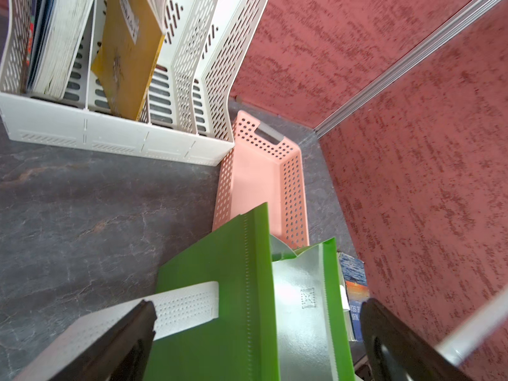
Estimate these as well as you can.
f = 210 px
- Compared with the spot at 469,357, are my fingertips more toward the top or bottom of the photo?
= top
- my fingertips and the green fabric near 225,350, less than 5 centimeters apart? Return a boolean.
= false
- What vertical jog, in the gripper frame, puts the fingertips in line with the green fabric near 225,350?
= down 7.6 centimeters
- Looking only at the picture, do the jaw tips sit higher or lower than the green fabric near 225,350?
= higher
